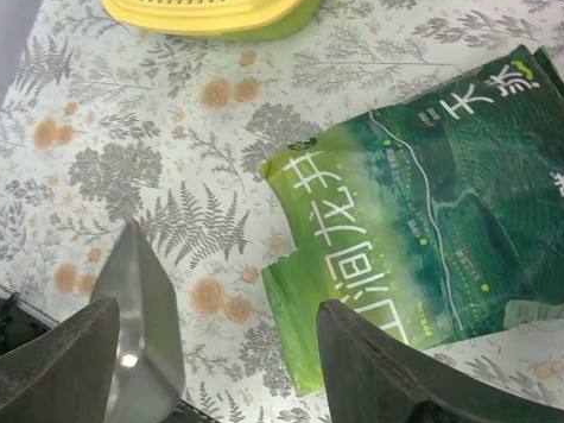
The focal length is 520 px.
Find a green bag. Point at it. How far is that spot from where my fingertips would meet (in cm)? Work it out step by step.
Where the fingertips would meet: pixel (217, 304), depth: about 14.9 cm
Green bag: pixel (475, 229), depth: about 38.1 cm
Ahead = object depth - fingertip depth = 38.1 - 14.9 = 23.2 cm
Right of the fingertips: about 19.1 cm
Down from the fingertips: about -2.7 cm
Straight-line distance = sqrt(ahead^2 + right^2 + down^2) = sqrt(23.2^2 + 19.1^2 + (-2.7)^2) = 30.2 cm
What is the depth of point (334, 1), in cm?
55.5
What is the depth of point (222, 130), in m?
0.594
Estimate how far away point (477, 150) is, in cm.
37.7
